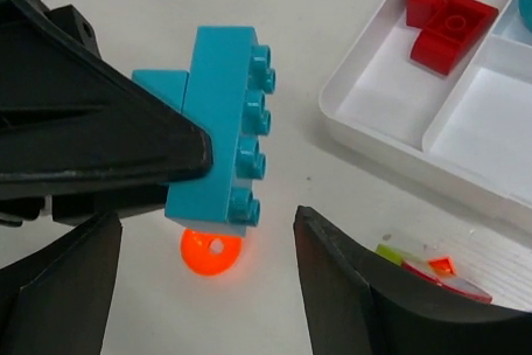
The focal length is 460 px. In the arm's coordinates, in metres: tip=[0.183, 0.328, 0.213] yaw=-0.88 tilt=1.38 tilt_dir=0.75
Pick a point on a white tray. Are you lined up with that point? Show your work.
White tray: pixel (496, 133)
Spot straight below the gripper: (206, 219)
Error right in the image ≈ 0.139 m
Error up in the image ≈ 0.108 m
Image right, in the arm's axes = (cos(yaw), sin(yaw)) = (cos(-0.88), sin(-0.88)) = (0.637, -0.771)
Image up, in the arm's axes = (-sin(yaw), cos(yaw)) = (0.771, 0.637)
Move = error right × image right + error up × image up = 0.139 × (0.637, -0.771) + 0.108 × (0.771, 0.637) = (0.172, -0.038) m
New position = tip + move = (0.183, 0.328) + (0.172, -0.038) = (0.355, 0.290) m
Distance to move = √(0.172² + (-0.038)²) = 0.176 m
Lined up (within 0.02 m)? 0.176 ≥ 0.02, so no
